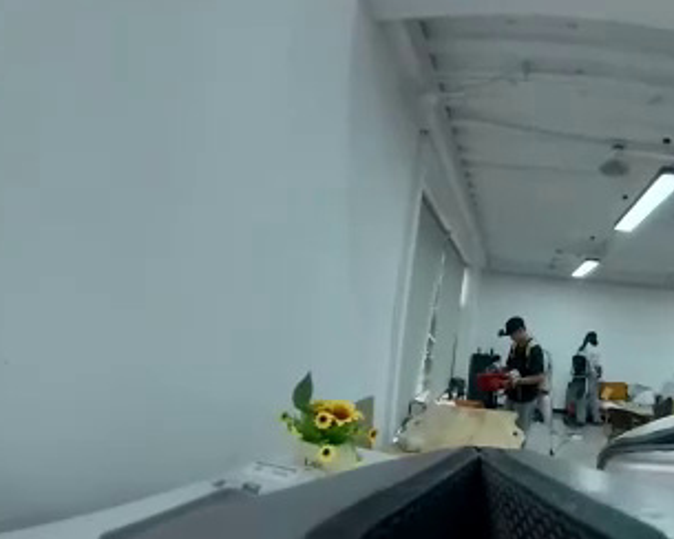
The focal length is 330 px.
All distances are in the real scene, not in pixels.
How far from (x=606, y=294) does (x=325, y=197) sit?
3485 mm

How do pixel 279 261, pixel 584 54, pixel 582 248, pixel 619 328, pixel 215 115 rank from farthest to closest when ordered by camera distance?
1. pixel 582 248
2. pixel 619 328
3. pixel 584 54
4. pixel 279 261
5. pixel 215 115

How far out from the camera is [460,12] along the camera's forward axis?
1.15 meters

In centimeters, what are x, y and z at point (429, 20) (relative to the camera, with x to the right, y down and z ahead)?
(37.7, -130.3, 150.2)

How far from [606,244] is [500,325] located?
161.9 cm

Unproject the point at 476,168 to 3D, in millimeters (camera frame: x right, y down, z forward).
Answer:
(1166, -915, 2714)

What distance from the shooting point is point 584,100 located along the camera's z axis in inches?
61.21

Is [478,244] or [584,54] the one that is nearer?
[584,54]

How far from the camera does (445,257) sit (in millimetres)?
3413

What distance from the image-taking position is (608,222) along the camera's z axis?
2701 millimetres

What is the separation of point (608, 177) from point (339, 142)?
2.37 m

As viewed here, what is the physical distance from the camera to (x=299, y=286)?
1138 millimetres

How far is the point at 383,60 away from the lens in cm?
152.7

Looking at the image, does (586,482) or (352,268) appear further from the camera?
(352,268)

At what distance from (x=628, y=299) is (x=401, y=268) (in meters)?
2.95

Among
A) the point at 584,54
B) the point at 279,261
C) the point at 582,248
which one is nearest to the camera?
the point at 279,261

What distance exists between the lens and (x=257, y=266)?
972mm

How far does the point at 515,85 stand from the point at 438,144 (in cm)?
67.0

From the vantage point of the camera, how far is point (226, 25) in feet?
2.50

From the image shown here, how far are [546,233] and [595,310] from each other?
3.593 ft

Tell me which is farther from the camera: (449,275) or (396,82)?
(449,275)

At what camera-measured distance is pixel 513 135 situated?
213.6cm

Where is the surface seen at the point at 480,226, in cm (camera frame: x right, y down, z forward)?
(164.6, -53.6, 367.5)
